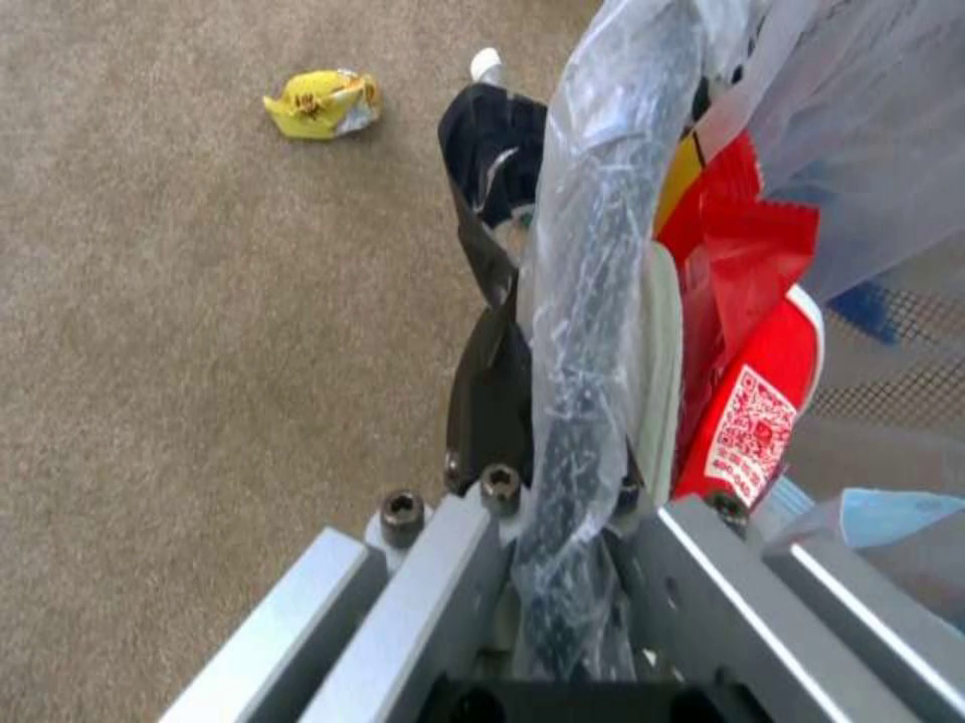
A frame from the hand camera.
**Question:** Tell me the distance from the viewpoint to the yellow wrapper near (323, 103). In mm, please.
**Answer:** Maybe 420 millimeters.

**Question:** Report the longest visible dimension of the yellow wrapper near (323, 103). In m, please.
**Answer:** Estimated 0.094 meters.

